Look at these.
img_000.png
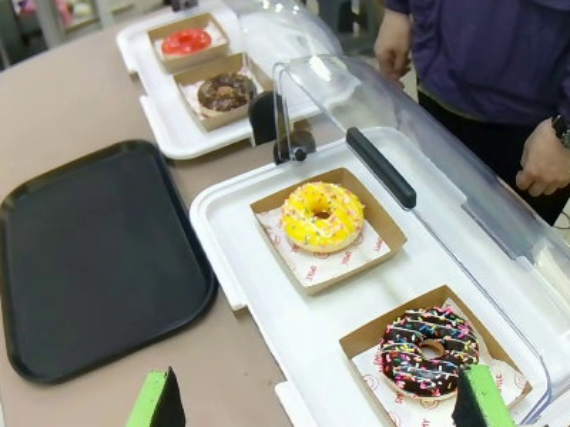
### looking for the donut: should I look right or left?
right

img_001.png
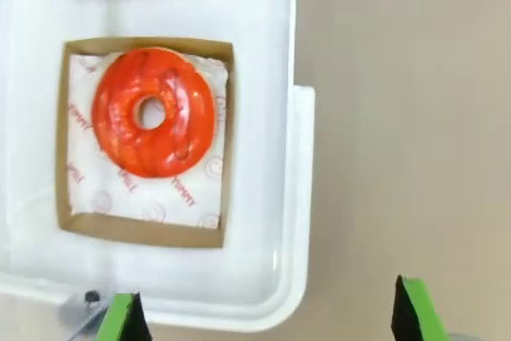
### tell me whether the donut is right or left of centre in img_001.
left

